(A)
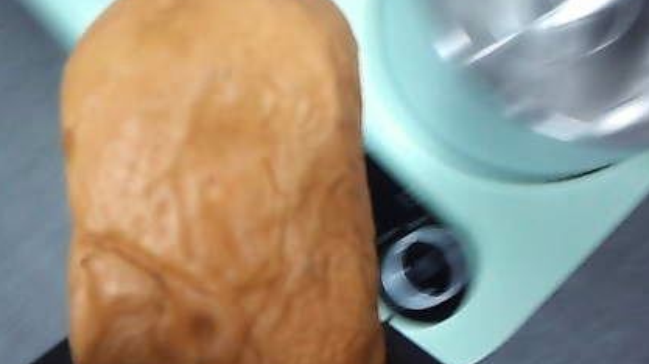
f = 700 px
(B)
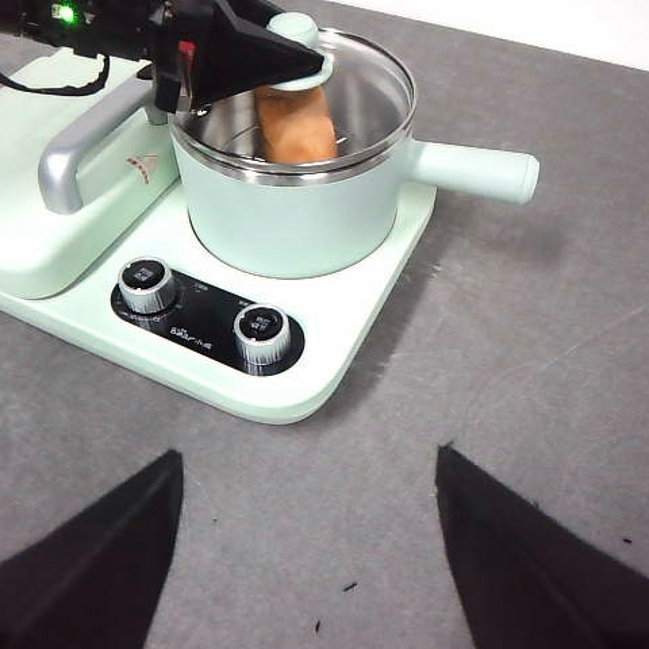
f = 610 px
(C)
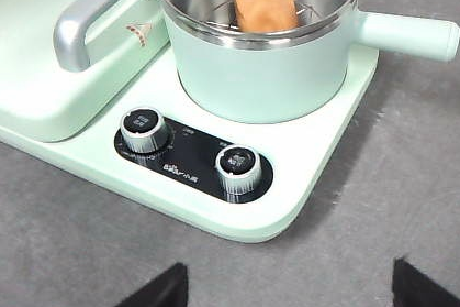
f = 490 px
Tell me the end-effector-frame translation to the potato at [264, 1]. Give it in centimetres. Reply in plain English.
It's 1.9 cm left, 4.7 cm up and 29.6 cm forward.
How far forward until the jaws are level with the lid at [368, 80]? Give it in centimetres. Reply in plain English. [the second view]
Around 34.1 cm to go.
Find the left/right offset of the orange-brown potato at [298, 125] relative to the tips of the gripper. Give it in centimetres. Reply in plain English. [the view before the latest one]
Estimate: 0.7 cm left.
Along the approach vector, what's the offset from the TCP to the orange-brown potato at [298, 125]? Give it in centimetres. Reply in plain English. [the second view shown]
That'd be 29.6 cm.
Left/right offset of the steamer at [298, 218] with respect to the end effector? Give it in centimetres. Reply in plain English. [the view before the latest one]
Around 0.6 cm left.
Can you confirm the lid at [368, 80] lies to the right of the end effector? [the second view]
Yes.
